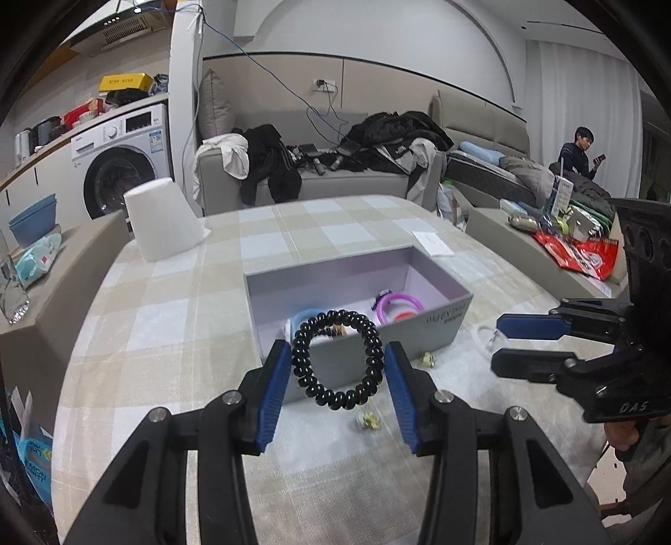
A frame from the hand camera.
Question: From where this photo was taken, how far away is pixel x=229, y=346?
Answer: Close to 0.228 meters.

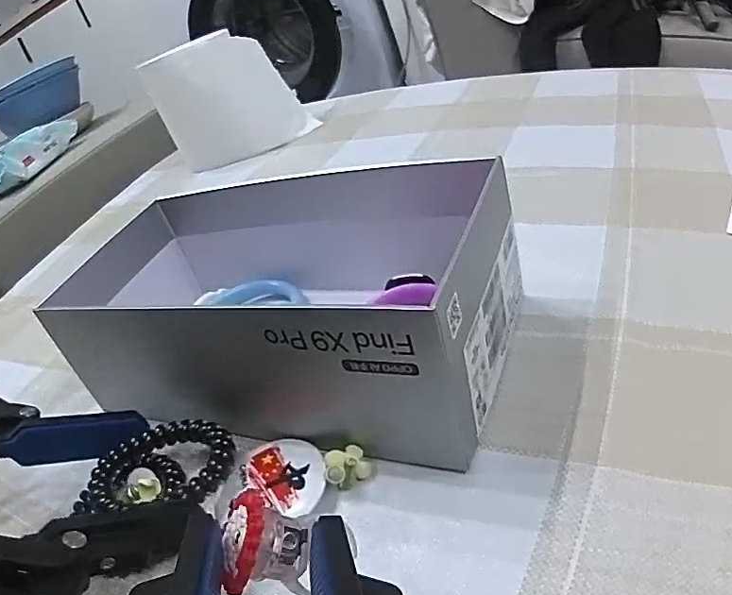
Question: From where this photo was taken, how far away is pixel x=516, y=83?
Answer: Close to 0.506 meters.

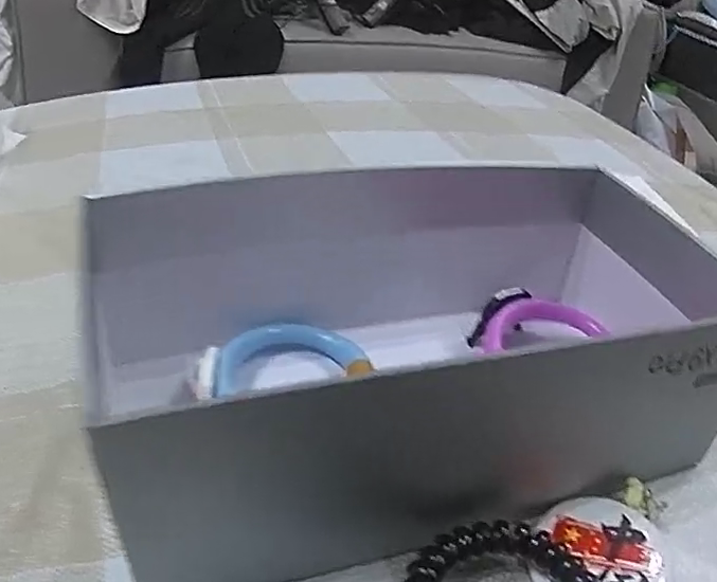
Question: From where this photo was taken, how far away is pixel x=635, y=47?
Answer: Close to 1.309 meters.

